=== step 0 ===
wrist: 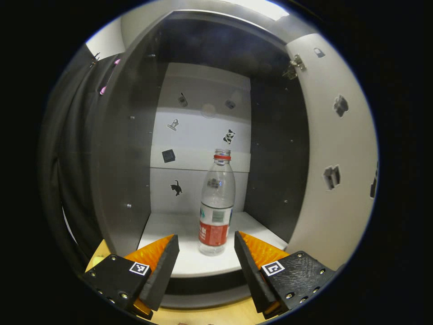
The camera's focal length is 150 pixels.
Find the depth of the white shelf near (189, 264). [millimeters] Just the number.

192

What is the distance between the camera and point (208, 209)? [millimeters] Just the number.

220

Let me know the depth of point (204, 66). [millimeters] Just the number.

450

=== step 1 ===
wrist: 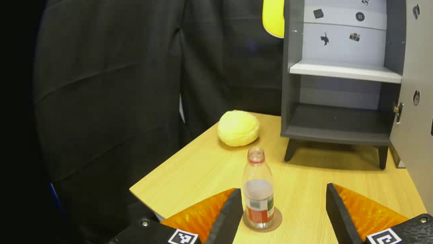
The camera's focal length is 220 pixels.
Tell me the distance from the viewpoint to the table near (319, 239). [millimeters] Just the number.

380

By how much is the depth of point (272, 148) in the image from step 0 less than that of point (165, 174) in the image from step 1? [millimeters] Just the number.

305

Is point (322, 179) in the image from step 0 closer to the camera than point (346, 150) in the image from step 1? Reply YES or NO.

YES

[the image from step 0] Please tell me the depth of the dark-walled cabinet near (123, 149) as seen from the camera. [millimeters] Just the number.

191

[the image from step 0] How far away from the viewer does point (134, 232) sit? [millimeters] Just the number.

223

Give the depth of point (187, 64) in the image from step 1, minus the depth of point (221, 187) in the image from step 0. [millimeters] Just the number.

1066

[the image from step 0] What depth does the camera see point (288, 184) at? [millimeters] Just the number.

321

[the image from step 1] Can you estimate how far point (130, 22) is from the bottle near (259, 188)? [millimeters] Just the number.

1053

